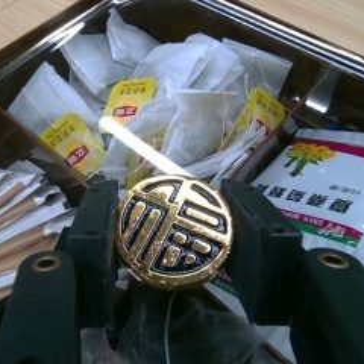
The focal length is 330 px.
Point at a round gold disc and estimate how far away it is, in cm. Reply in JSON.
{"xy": [172, 220], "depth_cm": 8.7}
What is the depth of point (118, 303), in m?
0.111
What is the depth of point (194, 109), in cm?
15.2
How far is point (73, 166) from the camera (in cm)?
16.7
